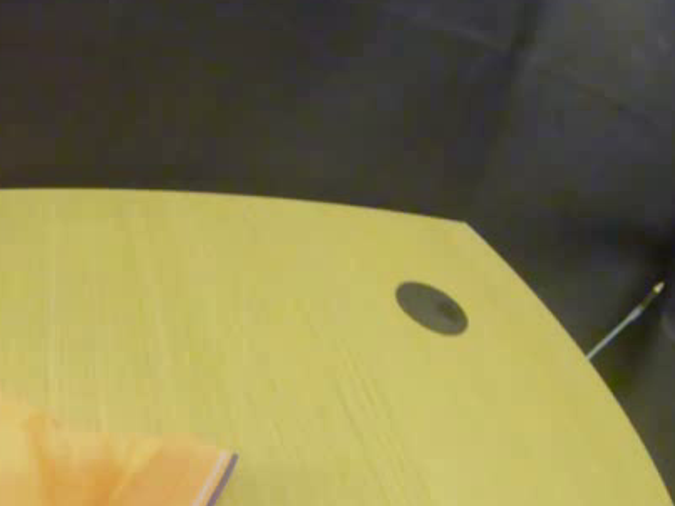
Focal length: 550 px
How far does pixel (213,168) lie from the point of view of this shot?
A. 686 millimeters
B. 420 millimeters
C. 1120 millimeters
B
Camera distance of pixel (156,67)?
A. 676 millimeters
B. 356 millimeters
B
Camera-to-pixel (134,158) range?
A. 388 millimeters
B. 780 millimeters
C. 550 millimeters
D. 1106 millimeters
A
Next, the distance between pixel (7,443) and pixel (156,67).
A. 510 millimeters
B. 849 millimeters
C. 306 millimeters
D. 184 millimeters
C
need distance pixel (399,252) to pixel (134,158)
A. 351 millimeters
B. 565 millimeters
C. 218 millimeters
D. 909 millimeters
C
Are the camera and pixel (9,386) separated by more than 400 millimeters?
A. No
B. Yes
A
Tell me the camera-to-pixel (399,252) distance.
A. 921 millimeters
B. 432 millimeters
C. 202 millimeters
B
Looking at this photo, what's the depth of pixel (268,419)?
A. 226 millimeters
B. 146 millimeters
A
